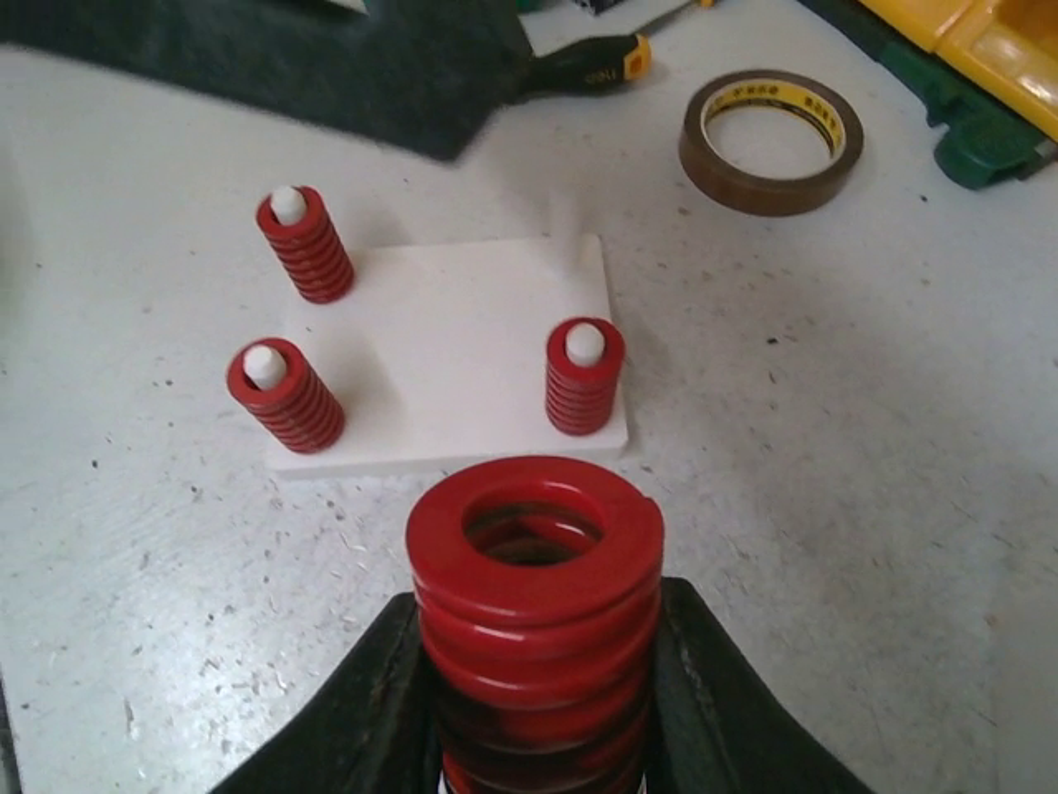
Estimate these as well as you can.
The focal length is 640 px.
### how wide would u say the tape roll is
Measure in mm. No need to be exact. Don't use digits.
Ninety-three millimetres.

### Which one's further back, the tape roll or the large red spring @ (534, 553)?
The tape roll.

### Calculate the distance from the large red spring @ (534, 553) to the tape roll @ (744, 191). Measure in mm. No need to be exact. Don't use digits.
Three hundred two millimetres.

